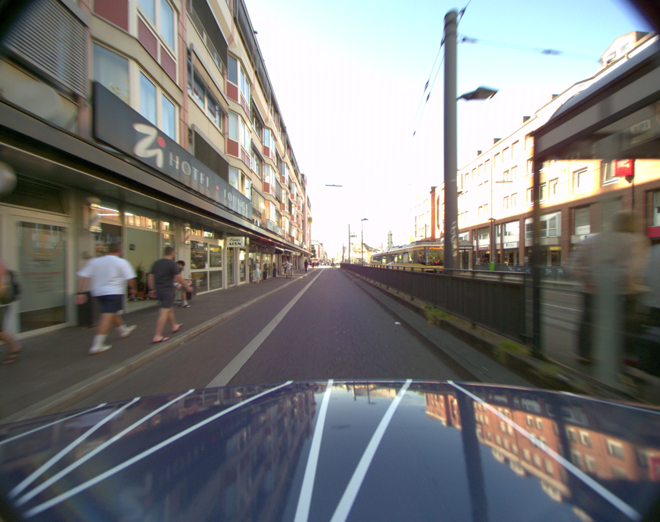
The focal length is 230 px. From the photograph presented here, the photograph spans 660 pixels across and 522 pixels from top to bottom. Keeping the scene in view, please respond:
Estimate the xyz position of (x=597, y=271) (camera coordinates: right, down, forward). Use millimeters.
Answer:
(2533, 73, 2202)

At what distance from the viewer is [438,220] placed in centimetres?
5051

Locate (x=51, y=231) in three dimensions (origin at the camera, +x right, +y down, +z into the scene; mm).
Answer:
(-5508, -634, 4570)

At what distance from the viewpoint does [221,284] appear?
11679mm

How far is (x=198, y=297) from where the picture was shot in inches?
379

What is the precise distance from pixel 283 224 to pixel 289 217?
1694 mm

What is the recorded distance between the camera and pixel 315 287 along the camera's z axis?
591 inches

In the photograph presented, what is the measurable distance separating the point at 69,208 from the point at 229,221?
17.3ft

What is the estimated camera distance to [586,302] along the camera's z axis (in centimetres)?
222

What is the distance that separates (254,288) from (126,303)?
32.0 ft

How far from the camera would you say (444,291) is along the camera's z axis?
4.65 metres

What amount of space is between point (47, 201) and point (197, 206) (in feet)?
10.1

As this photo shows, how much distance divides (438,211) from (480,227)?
17215 millimetres

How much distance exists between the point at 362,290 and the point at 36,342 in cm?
1062

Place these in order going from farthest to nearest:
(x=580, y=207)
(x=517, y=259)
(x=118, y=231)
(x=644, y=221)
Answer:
(x=517, y=259) > (x=580, y=207) > (x=644, y=221) > (x=118, y=231)

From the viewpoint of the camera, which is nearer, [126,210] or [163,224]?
[126,210]

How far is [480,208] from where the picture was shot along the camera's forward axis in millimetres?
34526

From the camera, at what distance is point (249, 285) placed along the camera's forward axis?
14700 mm

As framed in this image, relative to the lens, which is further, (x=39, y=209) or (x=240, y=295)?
(x=240, y=295)

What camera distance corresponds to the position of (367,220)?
1801 centimetres

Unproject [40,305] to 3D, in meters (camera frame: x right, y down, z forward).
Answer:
(-5.61, 0.80, 4.47)

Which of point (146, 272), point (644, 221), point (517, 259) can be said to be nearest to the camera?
point (146, 272)

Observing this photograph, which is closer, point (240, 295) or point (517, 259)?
point (240, 295)
